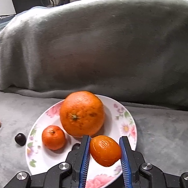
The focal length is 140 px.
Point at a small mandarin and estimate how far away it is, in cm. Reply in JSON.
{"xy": [105, 150], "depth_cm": 10.4}
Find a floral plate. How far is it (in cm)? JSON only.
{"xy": [126, 120], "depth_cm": 21.1}
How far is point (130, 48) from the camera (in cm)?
19.3
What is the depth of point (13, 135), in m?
0.260
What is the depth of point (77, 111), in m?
0.195
